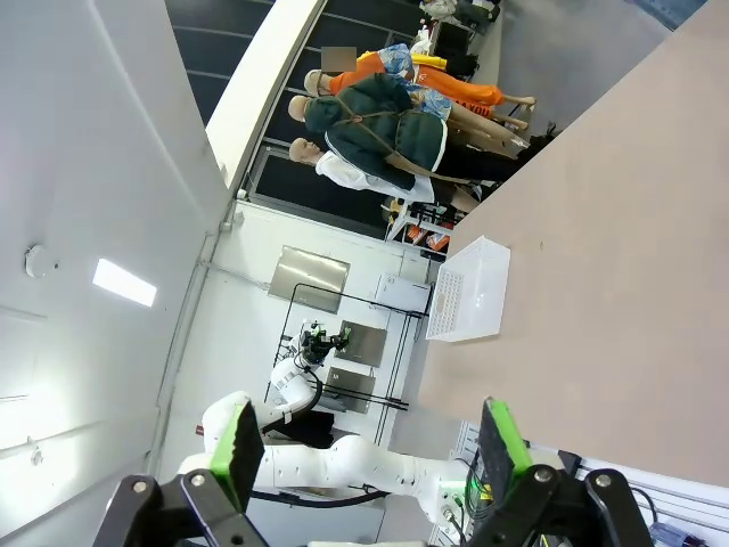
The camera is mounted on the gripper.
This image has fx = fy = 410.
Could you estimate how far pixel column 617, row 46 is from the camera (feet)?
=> 5.8
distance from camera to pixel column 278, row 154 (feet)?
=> 14.4
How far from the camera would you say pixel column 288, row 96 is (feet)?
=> 14.6
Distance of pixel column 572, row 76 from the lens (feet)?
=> 7.5
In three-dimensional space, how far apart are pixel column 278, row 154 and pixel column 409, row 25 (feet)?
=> 8.4
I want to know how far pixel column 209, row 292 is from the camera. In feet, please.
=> 13.1
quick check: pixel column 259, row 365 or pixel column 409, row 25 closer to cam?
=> pixel column 259, row 365
